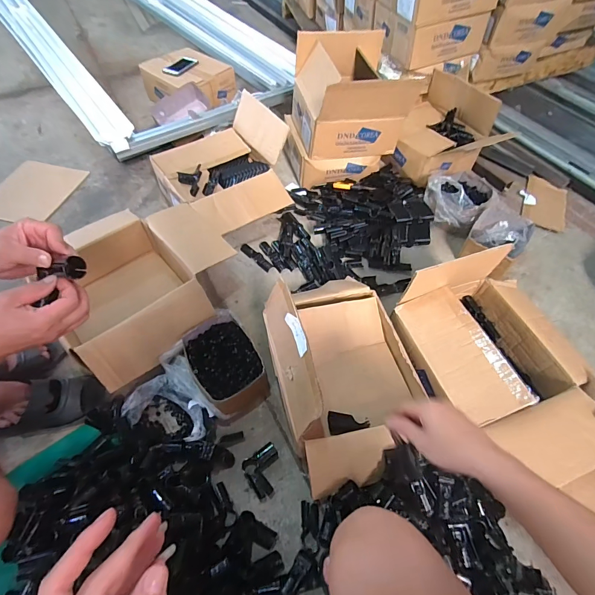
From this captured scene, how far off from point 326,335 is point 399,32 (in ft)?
3.700

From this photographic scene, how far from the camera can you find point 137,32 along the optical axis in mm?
1993

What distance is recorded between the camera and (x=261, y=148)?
120.3 cm

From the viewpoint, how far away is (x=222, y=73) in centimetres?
145.3

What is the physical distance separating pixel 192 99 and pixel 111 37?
1.108 m

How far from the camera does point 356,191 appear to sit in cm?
119.0

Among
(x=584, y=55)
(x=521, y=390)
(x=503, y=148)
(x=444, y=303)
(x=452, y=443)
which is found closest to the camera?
(x=452, y=443)

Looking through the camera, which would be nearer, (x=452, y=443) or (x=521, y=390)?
(x=452, y=443)

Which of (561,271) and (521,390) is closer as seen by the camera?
(521,390)

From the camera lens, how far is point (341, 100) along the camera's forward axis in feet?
3.347

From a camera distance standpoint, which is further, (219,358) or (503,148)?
(503,148)

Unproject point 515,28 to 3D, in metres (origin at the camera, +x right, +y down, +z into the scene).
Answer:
(0.802, -0.991, 1.301)

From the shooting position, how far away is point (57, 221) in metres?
1.148

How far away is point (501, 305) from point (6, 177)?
66.66 inches

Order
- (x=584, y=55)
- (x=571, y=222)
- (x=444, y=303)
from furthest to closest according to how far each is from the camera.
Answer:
1. (x=584, y=55)
2. (x=571, y=222)
3. (x=444, y=303)

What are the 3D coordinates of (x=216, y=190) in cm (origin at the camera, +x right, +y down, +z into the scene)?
(-25.3, -33.1, 109.8)

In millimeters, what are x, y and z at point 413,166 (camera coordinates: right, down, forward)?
(408, -461, 1245)

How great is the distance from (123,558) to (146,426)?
1.927 ft

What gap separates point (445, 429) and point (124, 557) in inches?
14.19

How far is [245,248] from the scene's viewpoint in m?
1.117

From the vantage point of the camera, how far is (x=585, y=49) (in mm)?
1557

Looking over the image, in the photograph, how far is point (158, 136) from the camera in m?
1.203

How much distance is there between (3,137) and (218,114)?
34.68 inches
